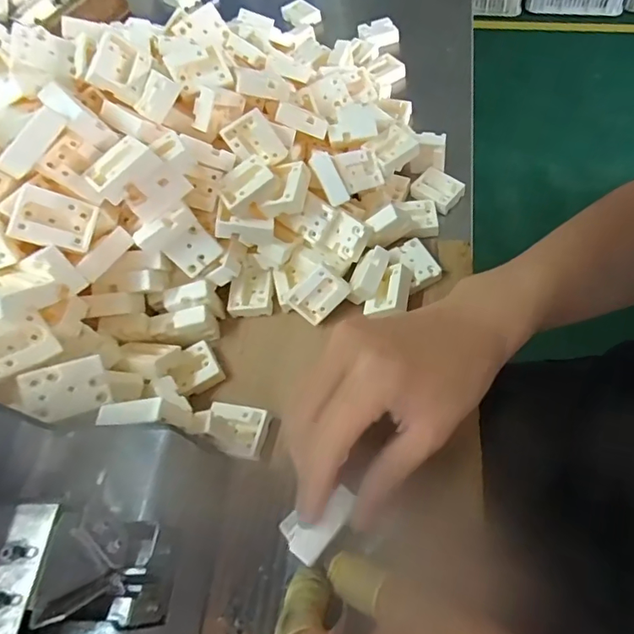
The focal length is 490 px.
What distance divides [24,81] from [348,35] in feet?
2.57

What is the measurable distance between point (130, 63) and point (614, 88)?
1718mm

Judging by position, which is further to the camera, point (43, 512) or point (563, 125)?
point (563, 125)

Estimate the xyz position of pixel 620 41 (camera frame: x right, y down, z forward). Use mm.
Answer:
(1050, -956, 1449)

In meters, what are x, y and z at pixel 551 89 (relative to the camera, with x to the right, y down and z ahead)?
(0.821, -0.796, 1.519)

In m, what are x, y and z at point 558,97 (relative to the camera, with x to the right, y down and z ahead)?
(0.846, -0.771, 1.519)

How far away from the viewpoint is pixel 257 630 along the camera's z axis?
27.3cm

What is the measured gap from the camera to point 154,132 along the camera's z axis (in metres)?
0.32

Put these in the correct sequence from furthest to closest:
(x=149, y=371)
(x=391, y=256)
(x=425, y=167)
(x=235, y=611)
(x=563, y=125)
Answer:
(x=563, y=125) → (x=425, y=167) → (x=391, y=256) → (x=149, y=371) → (x=235, y=611)

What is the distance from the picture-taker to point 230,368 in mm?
342

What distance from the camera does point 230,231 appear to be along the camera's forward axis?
32.3cm

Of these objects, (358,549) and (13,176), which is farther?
(13,176)

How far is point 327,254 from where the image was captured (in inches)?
13.69

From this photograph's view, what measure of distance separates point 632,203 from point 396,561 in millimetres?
261

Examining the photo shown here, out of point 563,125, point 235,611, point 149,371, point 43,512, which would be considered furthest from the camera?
point 563,125

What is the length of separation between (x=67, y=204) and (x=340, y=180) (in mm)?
156

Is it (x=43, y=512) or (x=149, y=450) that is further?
(x=149, y=450)

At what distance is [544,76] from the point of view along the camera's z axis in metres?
1.52

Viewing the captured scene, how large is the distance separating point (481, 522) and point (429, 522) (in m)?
0.03

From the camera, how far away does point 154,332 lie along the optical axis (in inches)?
13.27

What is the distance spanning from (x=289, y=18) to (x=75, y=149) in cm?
34.5

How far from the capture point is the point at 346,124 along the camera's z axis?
0.34 m

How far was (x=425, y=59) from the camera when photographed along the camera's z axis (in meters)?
1.03
